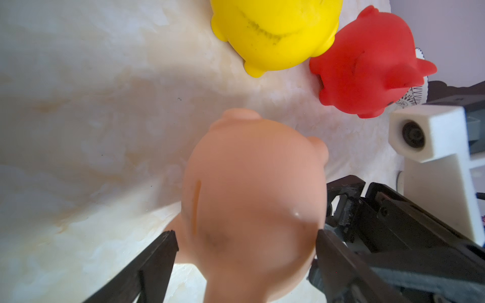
Say the depth of the yellow piggy bank at (278, 33). I need it in cm.
=> 12.7 centimeters
to reach the red piggy bank at (369, 68) do the jaws go right?
=> yep
can u tell if the yellow piggy bank at (278, 33) is left or right of gripper
=> right
What distance along the pointing axis separates the jaws from the red piggy bank at (369, 68), in cm?
=> 14.6 centimeters
Teleop question: on the wrist feed, do I drive up or down to aim at the yellow piggy bank at (278, 33)?
=> up
